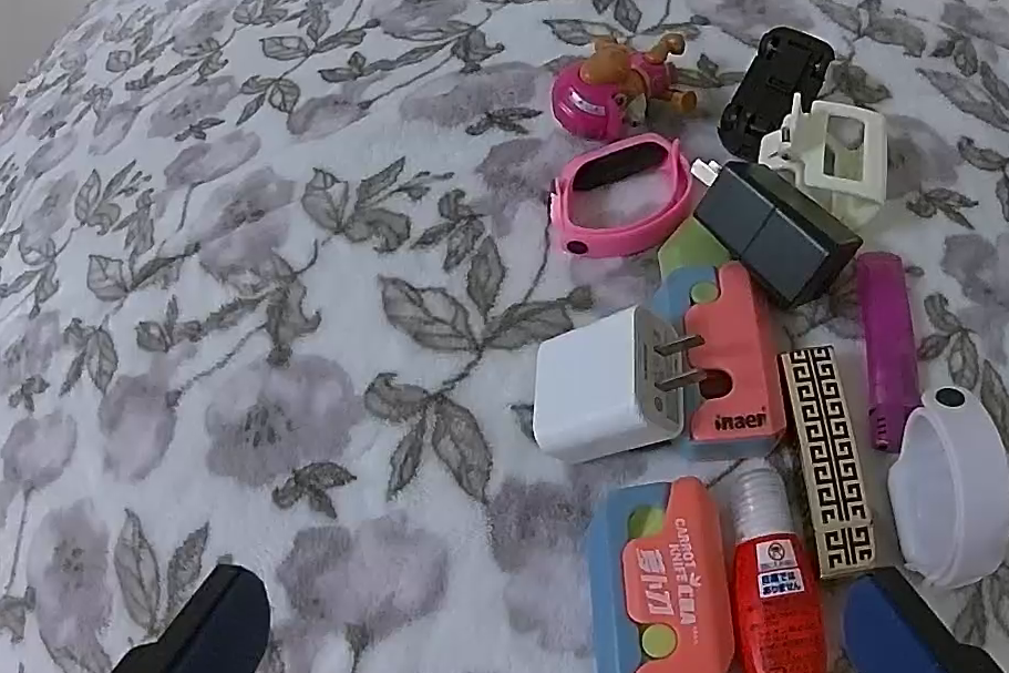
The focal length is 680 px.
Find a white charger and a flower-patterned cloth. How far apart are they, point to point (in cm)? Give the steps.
White charger: at (608, 393), depth ≈ 20.6 cm
Flower-patterned cloth: at (238, 288), depth ≈ 30.2 cm
Gap across the image ≈ 17.5 cm
Depth gap = 30.2 − 20.6 = 9.6 cm
Total distance = √(gap across the image² + depth gap²) = √(17.5² + 9.6²) = 20.0 cm
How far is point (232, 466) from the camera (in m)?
0.26
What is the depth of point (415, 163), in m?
0.32
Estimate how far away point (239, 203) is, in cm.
32.8
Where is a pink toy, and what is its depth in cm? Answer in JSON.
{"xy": [589, 98], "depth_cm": 27.1}
